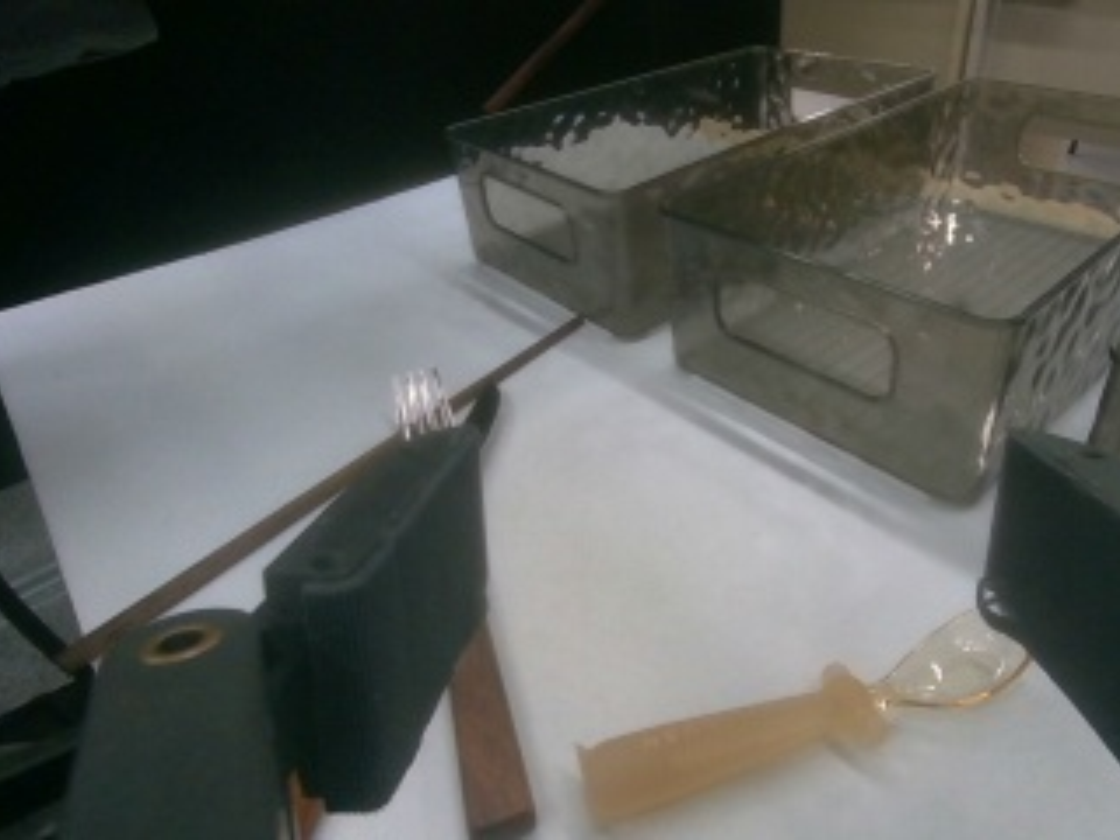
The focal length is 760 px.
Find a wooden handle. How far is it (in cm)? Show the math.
Location: (666, 761)
Edges: (586, 785), (871, 699)
Size in the image = √((871 − 586)² + (785 − 699)²) = 298 px
Actual size ≈ 7.8 cm
Distance from the camera = focal length × actual size / size in the image = 760 × 7.8 / 298 = 19.9 cm
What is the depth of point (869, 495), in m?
0.279
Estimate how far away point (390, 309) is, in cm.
42.0
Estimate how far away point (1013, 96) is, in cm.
43.3
